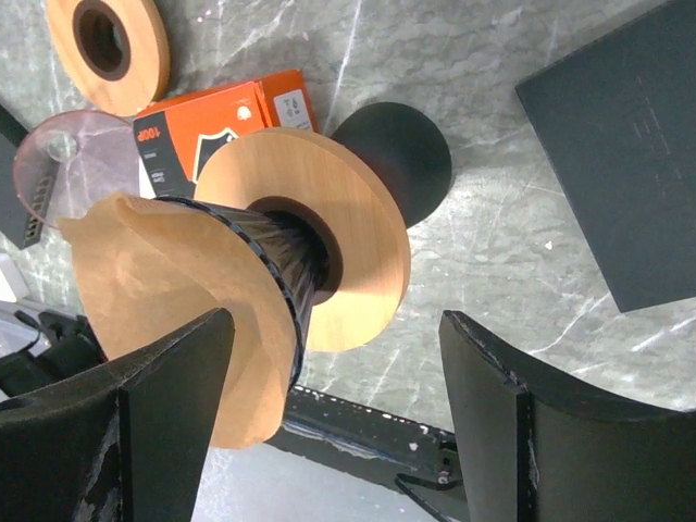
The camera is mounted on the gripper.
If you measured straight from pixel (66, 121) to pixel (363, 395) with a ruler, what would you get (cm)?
38.4
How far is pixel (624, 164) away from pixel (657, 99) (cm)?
3.6
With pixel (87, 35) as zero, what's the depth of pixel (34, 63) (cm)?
7.5
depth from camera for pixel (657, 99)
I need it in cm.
23.9
